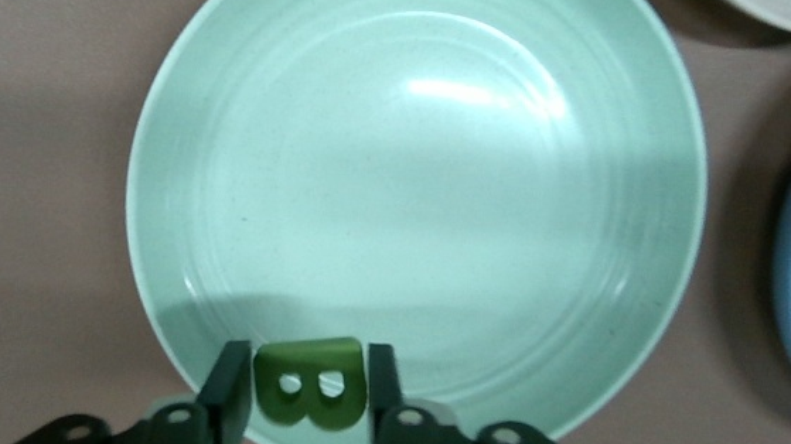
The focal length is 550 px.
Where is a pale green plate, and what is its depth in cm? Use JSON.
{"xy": [418, 140], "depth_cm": 20.0}
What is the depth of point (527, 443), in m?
0.107
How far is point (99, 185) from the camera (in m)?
0.197
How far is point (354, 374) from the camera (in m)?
0.146
